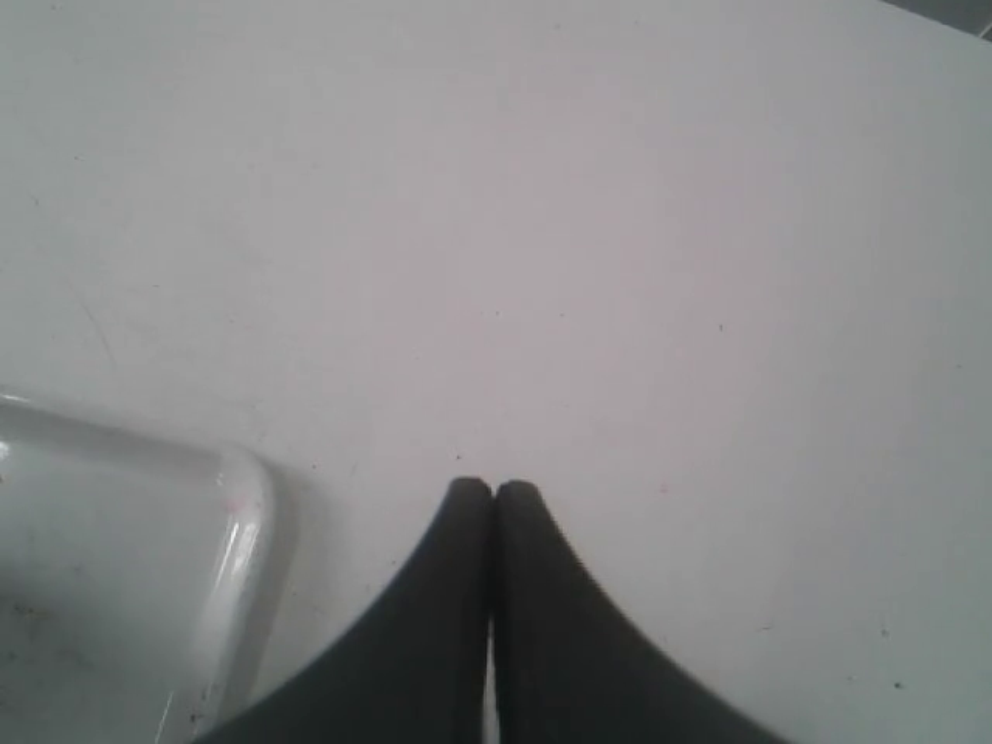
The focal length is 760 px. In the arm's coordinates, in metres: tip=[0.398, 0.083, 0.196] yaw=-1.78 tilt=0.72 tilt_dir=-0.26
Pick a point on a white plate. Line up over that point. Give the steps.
White plate: at (135, 527)
Spot straight below the gripper: (456, 593)
Offset right in the image ≈ -0.124 m
Offset up in the image ≈ 0.023 m
Image right, in the arm's axes = (cos(yaw), sin(yaw)) = (cos(-1.78), sin(-1.78)) = (-0.208, -0.978)
Image up, in the arm's axes = (-sin(yaw), cos(yaw)) = (0.978, -0.208)
Move = offset right × image right + offset up × image up = -0.124 × (-0.208, -0.978) + 0.023 × (0.978, -0.208) = (0.048, 0.116) m
Target = tip + move = (0.398, 0.083) + (0.048, 0.116) = (0.446, 0.199) m
Distance to move = √(0.048² + 0.116²) = 0.126 m
Lined up to begin with (within 0.02 m)? 0.126 ≥ 0.02, so no
